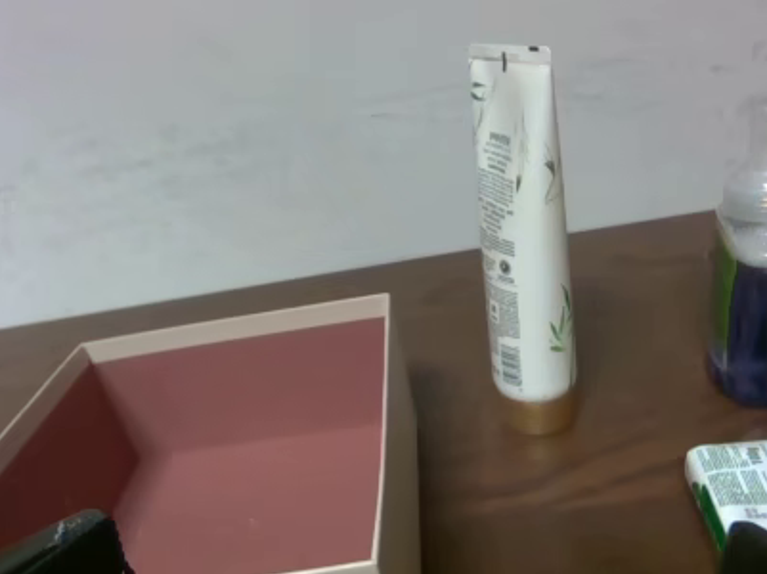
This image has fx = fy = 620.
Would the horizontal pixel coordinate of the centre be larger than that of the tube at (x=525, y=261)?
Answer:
no
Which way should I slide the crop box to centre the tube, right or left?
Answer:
right
